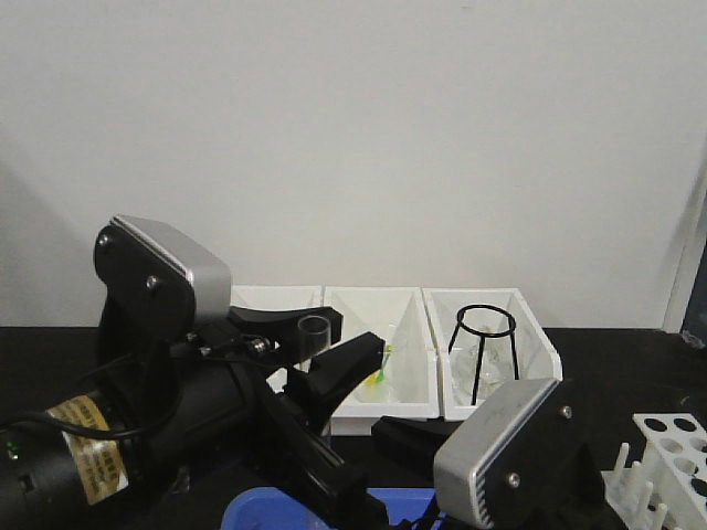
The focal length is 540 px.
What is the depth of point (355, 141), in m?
0.841
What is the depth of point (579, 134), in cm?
84.1
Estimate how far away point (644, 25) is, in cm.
76.9
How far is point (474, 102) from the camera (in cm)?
81.7
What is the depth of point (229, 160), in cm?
85.3
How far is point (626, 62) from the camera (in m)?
0.794
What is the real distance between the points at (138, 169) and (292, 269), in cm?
29.4
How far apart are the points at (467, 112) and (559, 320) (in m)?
0.414
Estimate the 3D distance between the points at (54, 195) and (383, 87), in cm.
55.4
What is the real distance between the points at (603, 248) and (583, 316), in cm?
13.1
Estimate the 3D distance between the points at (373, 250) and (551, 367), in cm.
34.3
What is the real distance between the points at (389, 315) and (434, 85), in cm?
36.2
